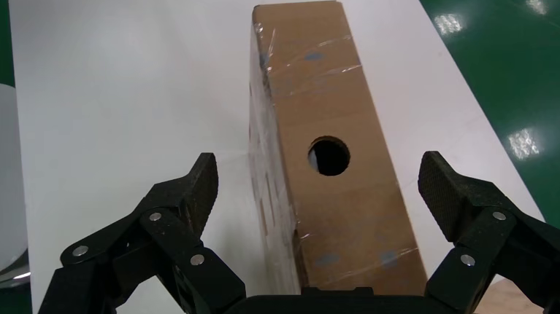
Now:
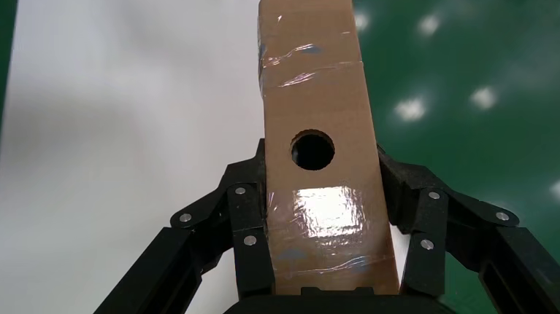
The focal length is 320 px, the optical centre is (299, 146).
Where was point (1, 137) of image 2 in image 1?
[9, 5]
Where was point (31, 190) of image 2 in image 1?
[52, 60]
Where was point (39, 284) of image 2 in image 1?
[80, 154]
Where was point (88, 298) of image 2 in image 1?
[133, 167]
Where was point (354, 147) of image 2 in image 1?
moved
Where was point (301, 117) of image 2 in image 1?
moved
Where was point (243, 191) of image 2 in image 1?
on the gripper
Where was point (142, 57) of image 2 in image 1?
out of view
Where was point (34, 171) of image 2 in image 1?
[52, 41]
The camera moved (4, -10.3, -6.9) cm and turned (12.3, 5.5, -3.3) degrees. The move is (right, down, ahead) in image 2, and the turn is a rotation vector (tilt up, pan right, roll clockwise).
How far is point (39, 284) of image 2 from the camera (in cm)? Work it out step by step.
In image 1: (80, 154)
Lens distortion: small
Corrected for the turn = (80, 154) rotated by (-12.3, -5.5, 3.3) degrees = (23, 212)
Disparity in y = 212 − 284 = -72 px
Pixels from centre = 212 − 146 = 66 px
Depth = (focal length × move down − pixels from centre × move ahead) ÷ disparity = (320 × (-10.3) − 66 × (-6.9)) ÷ (-72) = (-3296 − (-455.4)) ÷ (-72) = -2840.6 ÷ (-72) = 39.5 cm
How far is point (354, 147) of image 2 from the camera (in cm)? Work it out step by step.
In image 1: it moved, so can't triangulate
Depth by eye ≈ 14.2 cm
